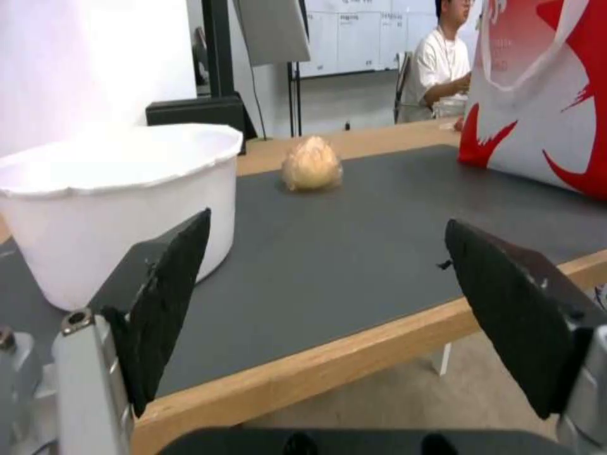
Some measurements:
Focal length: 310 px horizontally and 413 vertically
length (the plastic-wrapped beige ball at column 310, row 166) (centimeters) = 9
